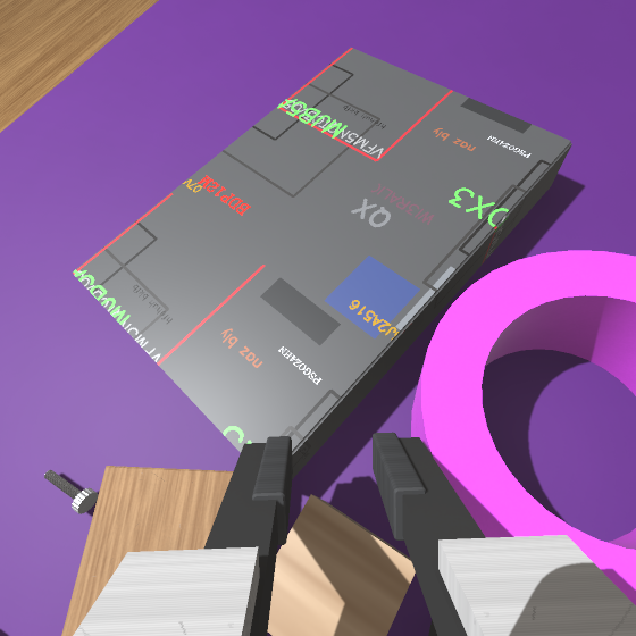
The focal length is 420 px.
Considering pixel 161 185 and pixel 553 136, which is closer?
pixel 553 136

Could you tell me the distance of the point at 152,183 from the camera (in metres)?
0.262

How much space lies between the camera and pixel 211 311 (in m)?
0.181

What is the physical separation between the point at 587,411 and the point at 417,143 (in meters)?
0.144

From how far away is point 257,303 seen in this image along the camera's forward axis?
0.180 metres

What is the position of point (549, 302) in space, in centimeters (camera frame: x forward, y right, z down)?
(14.4, 7.9, -0.5)

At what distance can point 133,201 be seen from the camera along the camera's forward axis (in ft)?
0.845

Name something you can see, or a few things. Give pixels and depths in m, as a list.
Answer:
- book [320, 247]: 0.189 m
- cube [336, 577]: 0.124 m
- bolt [73, 492]: 0.177 m

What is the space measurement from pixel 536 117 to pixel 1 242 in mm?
328

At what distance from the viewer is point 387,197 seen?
19.6 centimetres

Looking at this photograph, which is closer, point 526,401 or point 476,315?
point 476,315

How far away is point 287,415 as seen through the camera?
0.514ft

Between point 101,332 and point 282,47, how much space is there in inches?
9.47

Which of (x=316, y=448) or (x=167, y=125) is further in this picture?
(x=167, y=125)

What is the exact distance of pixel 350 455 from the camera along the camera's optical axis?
175 millimetres

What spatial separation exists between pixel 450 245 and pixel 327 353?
71 mm

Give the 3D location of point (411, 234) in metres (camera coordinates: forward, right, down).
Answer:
(0.185, 0.041, -0.037)

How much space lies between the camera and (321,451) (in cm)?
17.7
